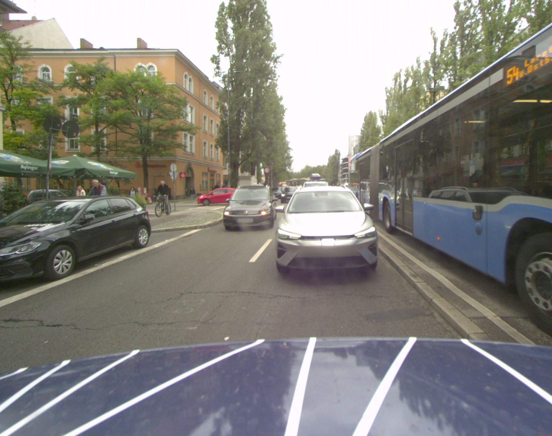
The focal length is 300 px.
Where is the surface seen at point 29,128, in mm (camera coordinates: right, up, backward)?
(-27758, 10425, -36968)

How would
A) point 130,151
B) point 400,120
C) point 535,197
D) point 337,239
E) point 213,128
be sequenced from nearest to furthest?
1. point 535,197
2. point 337,239
3. point 130,151
4. point 213,128
5. point 400,120

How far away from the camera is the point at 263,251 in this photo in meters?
7.99

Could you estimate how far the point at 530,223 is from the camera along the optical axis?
97.1 inches

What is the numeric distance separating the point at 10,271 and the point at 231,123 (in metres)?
30.2

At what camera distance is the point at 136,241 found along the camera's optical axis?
8109mm

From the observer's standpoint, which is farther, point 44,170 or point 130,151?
point 130,151

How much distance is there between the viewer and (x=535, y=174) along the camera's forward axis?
106 inches

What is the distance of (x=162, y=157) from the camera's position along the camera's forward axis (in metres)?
31.1

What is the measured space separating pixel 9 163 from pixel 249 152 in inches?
1067

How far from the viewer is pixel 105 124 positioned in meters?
29.0

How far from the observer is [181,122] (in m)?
35.3

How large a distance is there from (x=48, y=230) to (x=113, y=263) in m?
1.75

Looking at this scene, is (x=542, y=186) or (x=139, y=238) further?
(x=139, y=238)

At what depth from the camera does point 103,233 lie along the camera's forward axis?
6.94m

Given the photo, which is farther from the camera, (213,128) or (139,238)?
(213,128)

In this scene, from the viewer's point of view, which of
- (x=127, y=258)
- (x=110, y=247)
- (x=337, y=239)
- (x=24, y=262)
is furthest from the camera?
(x=127, y=258)

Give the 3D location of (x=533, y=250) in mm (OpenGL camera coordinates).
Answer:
(2384, -305, -2475)

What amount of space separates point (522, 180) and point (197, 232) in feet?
34.6

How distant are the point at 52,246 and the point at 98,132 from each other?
98.7ft

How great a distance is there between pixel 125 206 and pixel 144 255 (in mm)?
1334

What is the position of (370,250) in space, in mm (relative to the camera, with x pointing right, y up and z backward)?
(1512, -504, -4551)

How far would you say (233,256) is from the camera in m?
7.60
